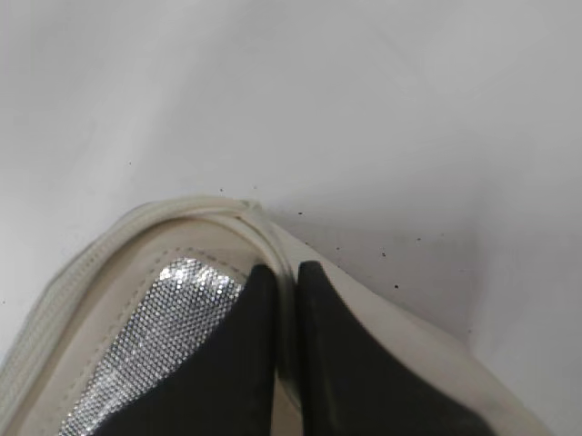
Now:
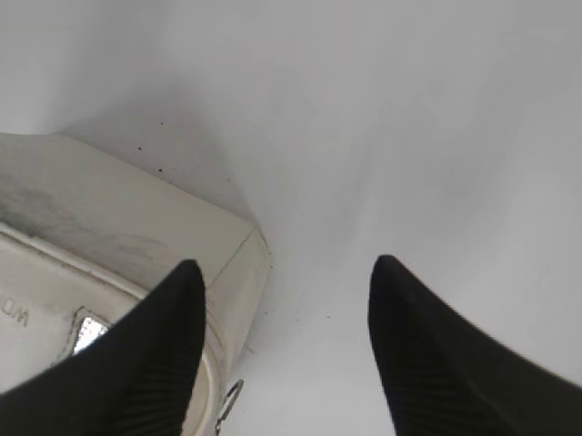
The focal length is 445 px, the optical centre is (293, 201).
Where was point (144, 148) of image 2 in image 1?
[382, 261]
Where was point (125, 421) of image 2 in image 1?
on the gripper
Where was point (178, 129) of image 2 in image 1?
[428, 258]
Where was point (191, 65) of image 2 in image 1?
[471, 202]
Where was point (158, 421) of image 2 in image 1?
on the gripper
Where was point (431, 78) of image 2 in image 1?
out of view
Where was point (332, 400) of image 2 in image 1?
out of view
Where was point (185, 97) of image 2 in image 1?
[450, 230]
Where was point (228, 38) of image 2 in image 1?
[524, 192]
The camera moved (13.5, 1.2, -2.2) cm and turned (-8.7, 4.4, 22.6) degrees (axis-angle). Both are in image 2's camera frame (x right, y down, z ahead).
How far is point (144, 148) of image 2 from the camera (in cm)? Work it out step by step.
Same point in image 1: (382, 261)
Lens distortion: small
Without the rotation = (382, 261) rotated by (8.7, -4.4, -22.6) degrees = (350, 163)
Shift in x = 350 - 144 = 206 px
Pixels from centre = 350 - 293 = 57 px
Depth = (focal length × move right - pixels from centre × move ahead) / shift = (445 × 13.5 - 57 × (-2.2)) / 206 = (6007.5 - (-125.4)) / 206 = 6132.9 / 206 = 29.8 cm
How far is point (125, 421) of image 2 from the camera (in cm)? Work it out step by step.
Same point in image 1: it moves with the camera, so can't triangulate
Depth ≈ 6.6 cm
